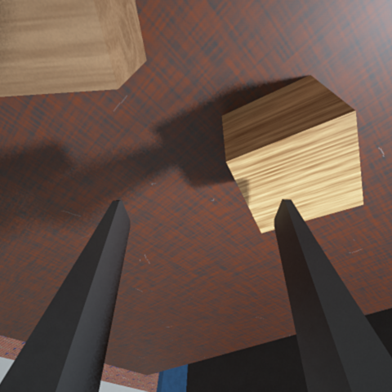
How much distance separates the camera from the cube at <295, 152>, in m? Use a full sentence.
The estimated depth of the cube at <295, 152> from the camera is 0.092 m.
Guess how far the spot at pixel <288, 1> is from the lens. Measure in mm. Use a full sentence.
The range from the camera to the spot at pixel <288, 1> is 100 mm.
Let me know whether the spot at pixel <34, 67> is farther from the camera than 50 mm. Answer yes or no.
Yes
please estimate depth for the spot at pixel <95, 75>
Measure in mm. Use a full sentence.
Along the camera's viewing axis, the spot at pixel <95, 75> is 79 mm out.
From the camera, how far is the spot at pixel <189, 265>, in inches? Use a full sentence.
The camera sees the spot at pixel <189, 265> at a depth of 9.1 in.
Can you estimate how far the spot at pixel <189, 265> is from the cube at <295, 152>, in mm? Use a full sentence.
The vector from the cube at <295, 152> to the spot at pixel <189, 265> has a length of 168 mm.
